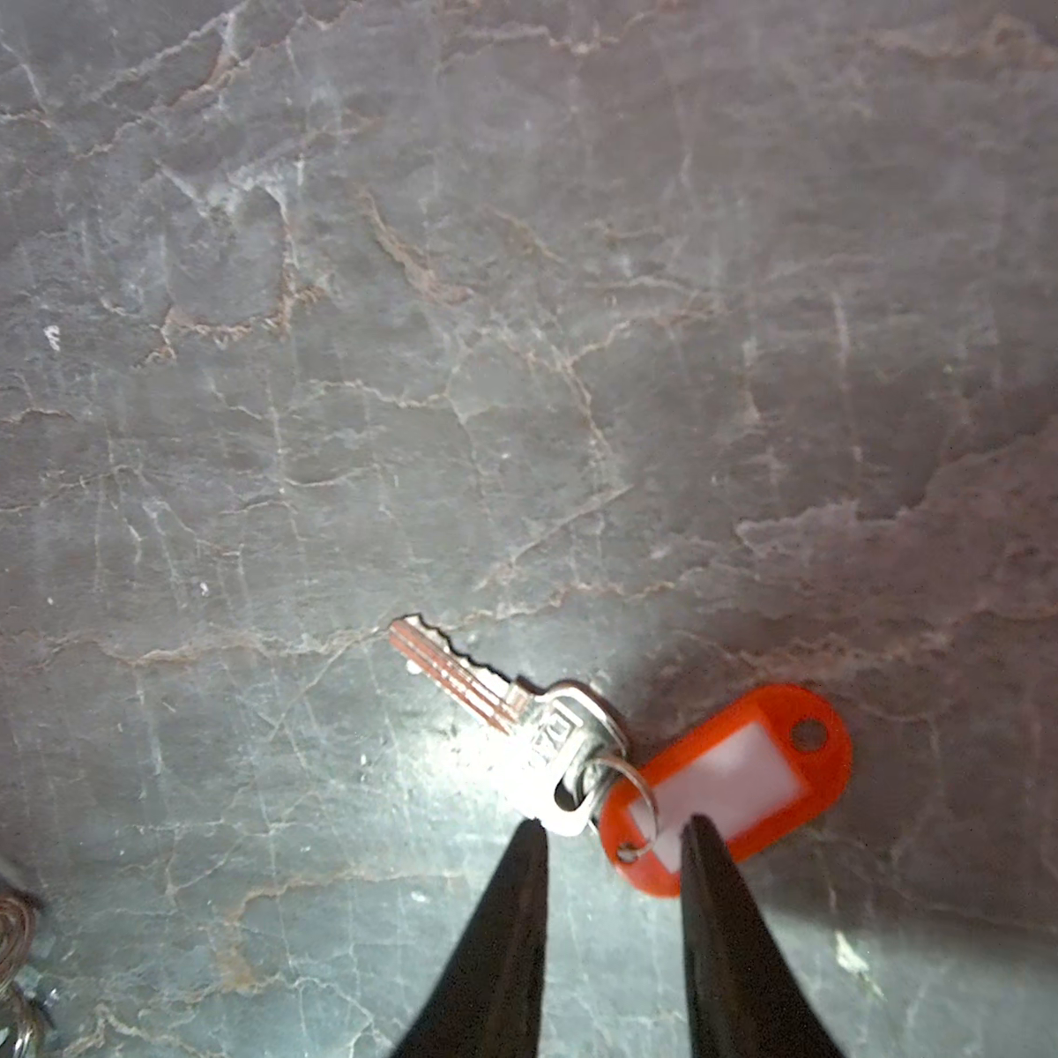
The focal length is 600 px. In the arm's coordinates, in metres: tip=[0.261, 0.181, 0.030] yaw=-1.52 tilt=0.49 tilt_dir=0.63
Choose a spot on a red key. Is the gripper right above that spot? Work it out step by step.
Red key: pixel (494, 715)
Where the gripper would land: (624, 797)
Offset right in the image ≈ -0.027 m
Offset up in the image ≈ 0.011 m
Image right, in the arm's axes = (cos(yaw), sin(yaw)) = (cos(-1.52), sin(-1.52)) = (0.051, -0.999)
Image up, in the arm's axes = (-sin(yaw), cos(yaw)) = (0.999, 0.051)
Move = offset right * image right + offset up * image up = -0.027 * (0.051, -0.999) + 0.011 * (0.999, 0.051) = (0.010, 0.028) m
Target = tip + move = (0.261, 0.181) + (0.010, 0.028) = (0.271, 0.209) m
Distance to move = sqrt(0.010^2 + 0.028^2) = 0.030 m
Lined up (within 0.02 m)? 0.030 >= 0.02, so no
